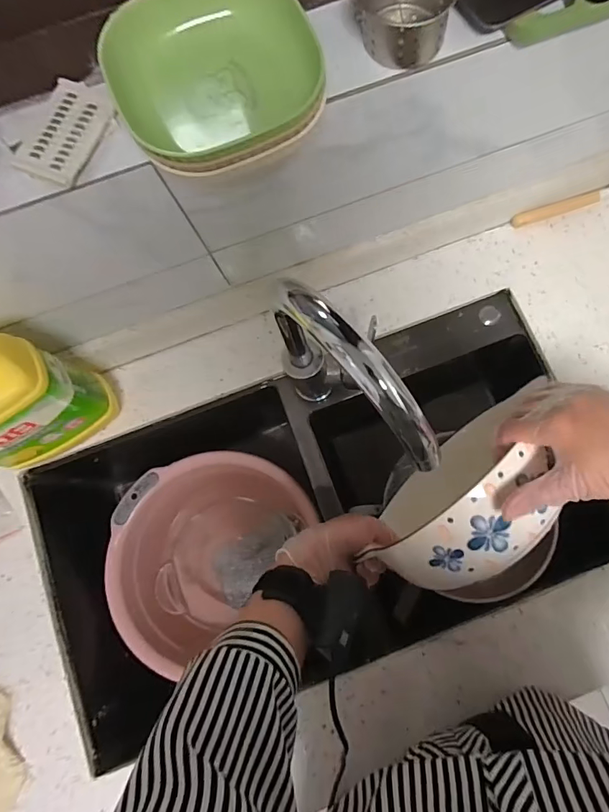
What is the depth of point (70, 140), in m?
0.346
